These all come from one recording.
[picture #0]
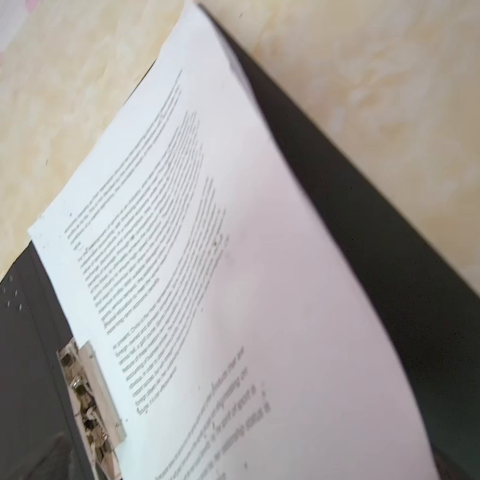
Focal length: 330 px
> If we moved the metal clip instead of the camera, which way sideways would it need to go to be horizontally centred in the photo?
right
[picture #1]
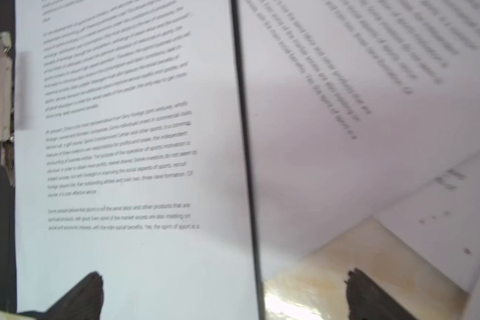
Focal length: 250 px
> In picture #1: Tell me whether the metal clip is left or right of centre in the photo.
left
